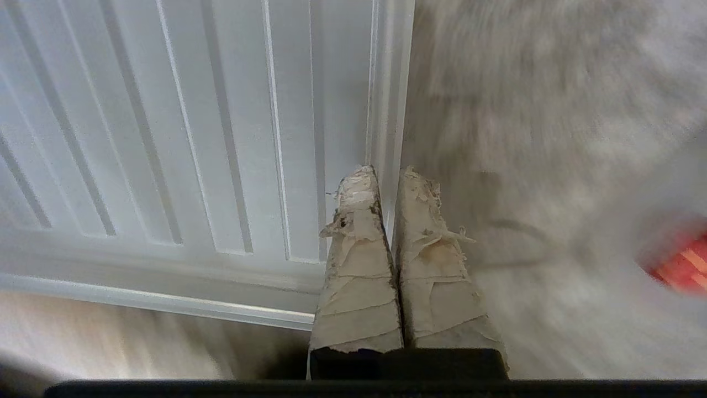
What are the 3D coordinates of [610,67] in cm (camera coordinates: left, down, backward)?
(-18.3, -9.6, -25.4)

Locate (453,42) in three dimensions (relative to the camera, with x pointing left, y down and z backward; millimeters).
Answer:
(-73, -119, -266)

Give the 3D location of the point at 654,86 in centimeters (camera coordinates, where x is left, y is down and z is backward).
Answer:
(-21.6, -8.3, -25.5)

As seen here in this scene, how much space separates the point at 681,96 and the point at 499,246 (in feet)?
0.60

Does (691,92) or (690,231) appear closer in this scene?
(691,92)

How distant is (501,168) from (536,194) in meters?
0.04

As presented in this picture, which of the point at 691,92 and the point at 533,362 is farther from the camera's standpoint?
the point at 533,362

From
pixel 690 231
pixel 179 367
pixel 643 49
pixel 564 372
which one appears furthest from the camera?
pixel 179 367

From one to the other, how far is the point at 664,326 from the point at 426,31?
1.284ft

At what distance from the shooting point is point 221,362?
2.004ft

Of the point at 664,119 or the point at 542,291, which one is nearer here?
the point at 664,119

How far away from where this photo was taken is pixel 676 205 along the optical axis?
0.30 meters

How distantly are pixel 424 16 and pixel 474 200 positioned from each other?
169 mm

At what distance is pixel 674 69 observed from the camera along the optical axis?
9.74 inches

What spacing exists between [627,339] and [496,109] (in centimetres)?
31.4

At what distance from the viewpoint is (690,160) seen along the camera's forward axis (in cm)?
27.6

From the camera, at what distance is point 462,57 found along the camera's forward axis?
27.1 centimetres

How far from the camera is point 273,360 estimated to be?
0.57 m

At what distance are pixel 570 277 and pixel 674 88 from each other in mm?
193

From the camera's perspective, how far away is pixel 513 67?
0.27m

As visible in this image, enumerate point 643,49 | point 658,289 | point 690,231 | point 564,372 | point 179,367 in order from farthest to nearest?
point 179,367 > point 564,372 > point 658,289 > point 690,231 > point 643,49

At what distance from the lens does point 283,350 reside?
0.55m

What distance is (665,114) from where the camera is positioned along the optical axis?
26.3cm
